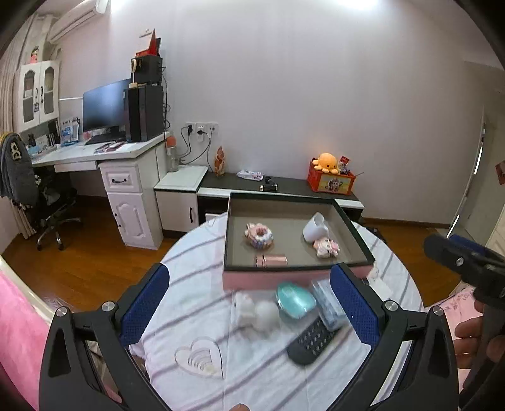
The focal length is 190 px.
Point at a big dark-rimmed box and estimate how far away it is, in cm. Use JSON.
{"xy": [286, 214], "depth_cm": 50.9}
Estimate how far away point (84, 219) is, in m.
1.44
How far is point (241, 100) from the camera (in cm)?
124.4
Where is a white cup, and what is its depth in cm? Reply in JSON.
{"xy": [314, 230], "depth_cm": 39.7}
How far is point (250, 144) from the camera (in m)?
1.42
